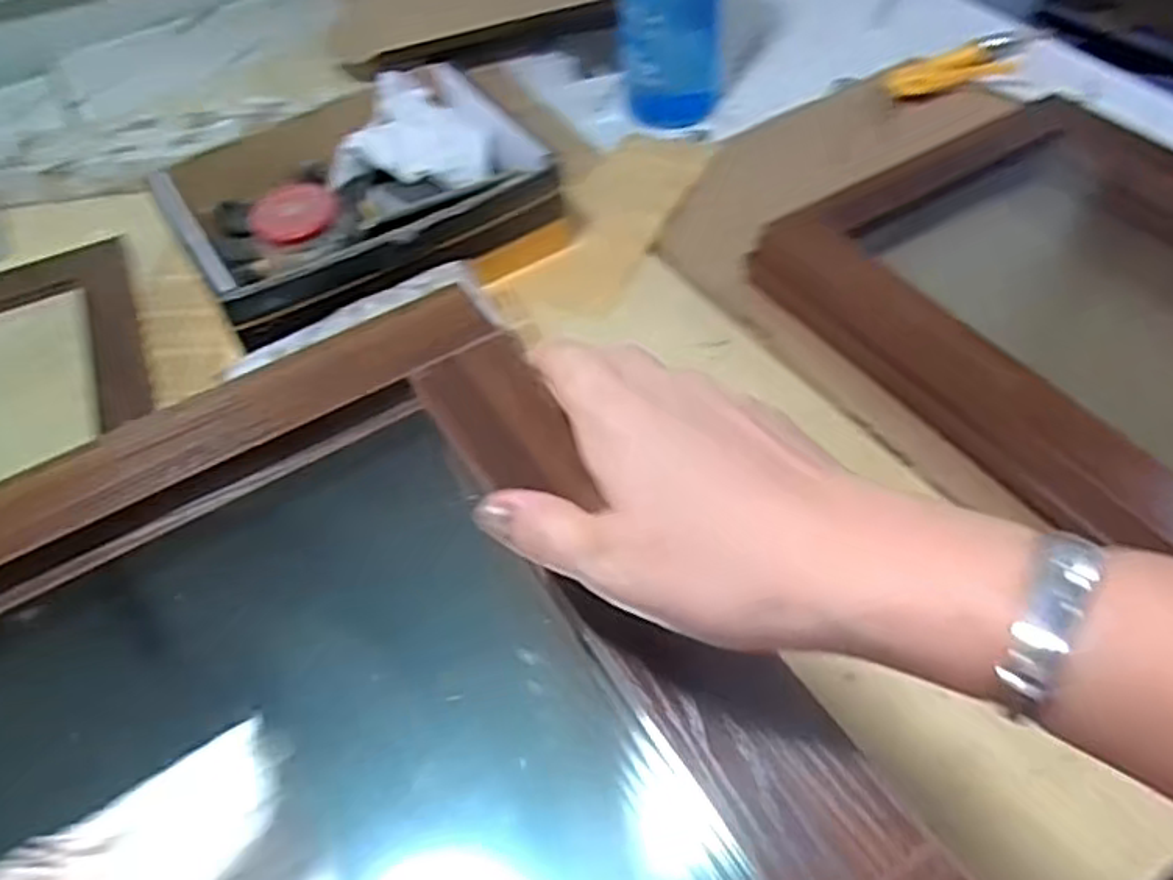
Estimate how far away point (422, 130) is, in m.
0.805
